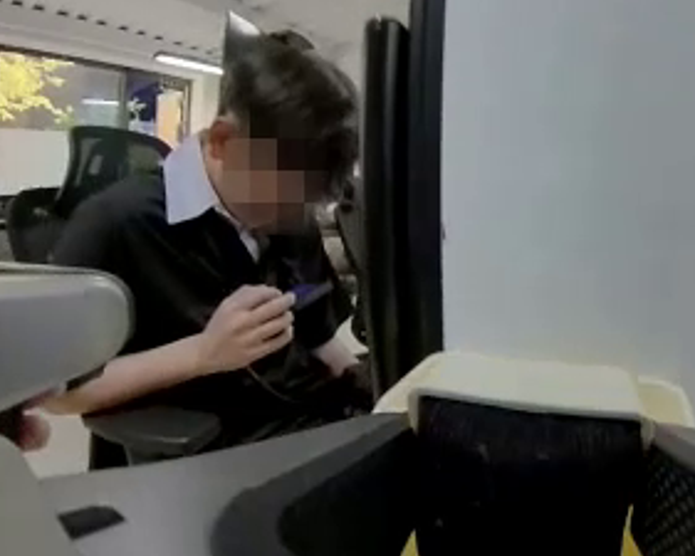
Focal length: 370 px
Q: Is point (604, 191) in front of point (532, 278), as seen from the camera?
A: Yes
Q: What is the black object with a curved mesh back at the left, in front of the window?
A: It is an office chair.
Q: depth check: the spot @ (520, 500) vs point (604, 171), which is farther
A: Point (604, 171)
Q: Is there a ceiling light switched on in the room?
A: Yes, there is.
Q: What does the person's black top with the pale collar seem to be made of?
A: It seems to be made of fabric.
